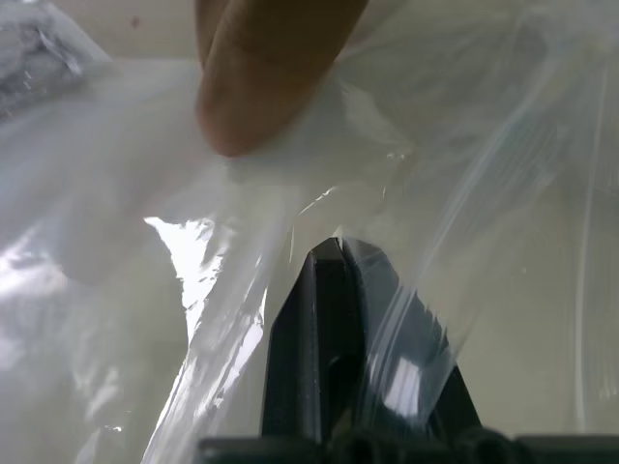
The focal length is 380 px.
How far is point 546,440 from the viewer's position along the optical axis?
4.9cm

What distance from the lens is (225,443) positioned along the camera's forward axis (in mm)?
47

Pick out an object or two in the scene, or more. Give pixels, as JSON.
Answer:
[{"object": "film", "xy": [243, 290]}]

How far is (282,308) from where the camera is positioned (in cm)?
7.6

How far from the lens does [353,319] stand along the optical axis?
64 millimetres
